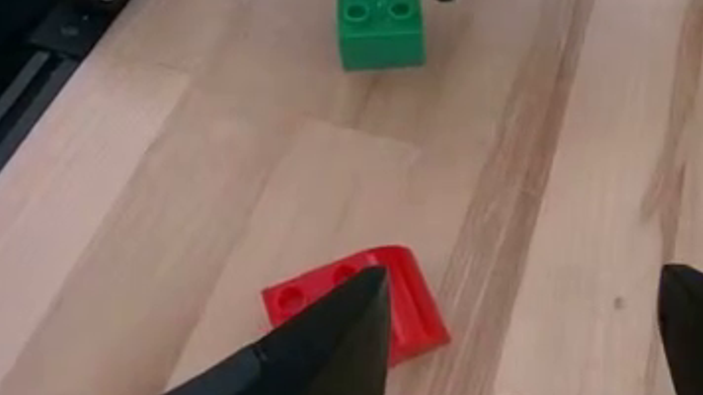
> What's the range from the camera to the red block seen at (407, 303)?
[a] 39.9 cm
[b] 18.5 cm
[b] 18.5 cm
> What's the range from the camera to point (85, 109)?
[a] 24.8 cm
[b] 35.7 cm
[a] 24.8 cm
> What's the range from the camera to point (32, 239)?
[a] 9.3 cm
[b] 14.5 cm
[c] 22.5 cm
[c] 22.5 cm
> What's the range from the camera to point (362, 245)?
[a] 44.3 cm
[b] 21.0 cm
[b] 21.0 cm
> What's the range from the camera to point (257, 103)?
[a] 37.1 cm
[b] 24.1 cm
[b] 24.1 cm
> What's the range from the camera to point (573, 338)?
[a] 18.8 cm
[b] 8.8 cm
[a] 18.8 cm
